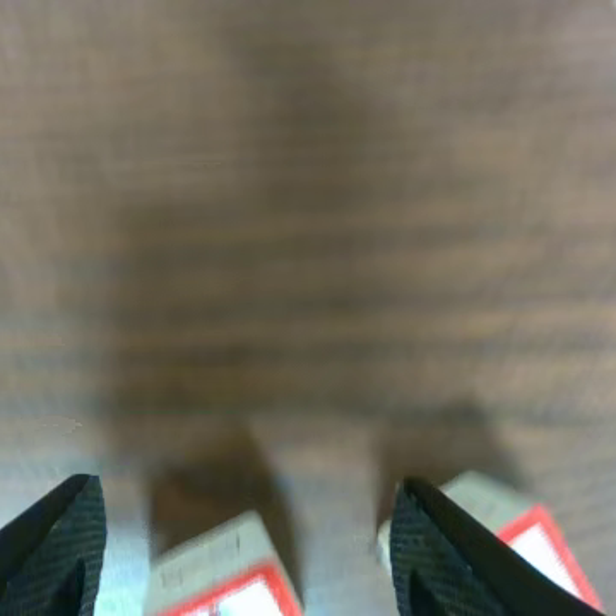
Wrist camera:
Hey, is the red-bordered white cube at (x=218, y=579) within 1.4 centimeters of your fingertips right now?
no

